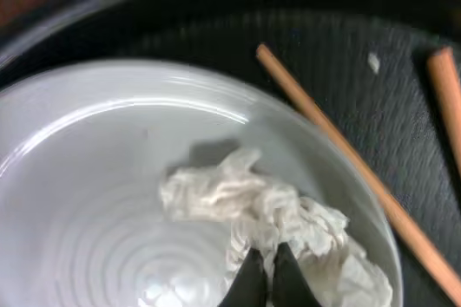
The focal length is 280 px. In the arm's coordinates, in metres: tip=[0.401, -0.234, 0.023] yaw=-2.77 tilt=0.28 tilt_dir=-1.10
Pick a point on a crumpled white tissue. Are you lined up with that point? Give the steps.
Crumpled white tissue: at (271, 215)
Spot straight below the gripper: (272, 226)
Offset right in the image ≈ 0.000 m
Offset up in the image ≈ 0.011 m
Image right, in the arm's axes = (cos(yaw), sin(yaw)) = (cos(-2.77), sin(-2.77)) = (-0.932, -0.363)
Image up, in the arm's axes = (-sin(yaw), cos(yaw)) = (0.363, -0.932)
Move = offset right × image right + offset up × image up = 0.000 × (-0.932, -0.363) + 0.011 × (0.363, -0.932) = (0.004, -0.010) m
Target = tip + move = (0.401, -0.234) + (0.004, -0.010) = (0.405, -0.244) m
Distance to move = √(0.004² + (-0.010)²) = 0.011 m
Lined up (within 0.02 m)? 0.011 < 0.02, so yes
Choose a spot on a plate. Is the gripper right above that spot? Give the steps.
Plate: at (100, 199)
Spot straight below the gripper: (272, 226)
Offset right in the image ≈ -0.070 m
Offset up in the image ≈ 0.012 m
Image right, in the arm's axes = (cos(yaw), sin(yaw)) = (cos(-2.77), sin(-2.77)) = (-0.932, -0.363)
Image up, in the arm's axes = (-sin(yaw), cos(yaw)) = (0.363, -0.932)
Move = offset right × image right + offset up × image up = -0.070 × (-0.932, -0.363) + 0.012 × (0.363, -0.932) = (0.070, 0.014) m
Target = tip + move = (0.401, -0.234) + (0.070, 0.014) = (0.471, -0.220) m
Distance to move = √(0.070² + 0.014²) = 0.071 m
Lined up (within 0.02 m)? 0.071 ≥ 0.02, so no
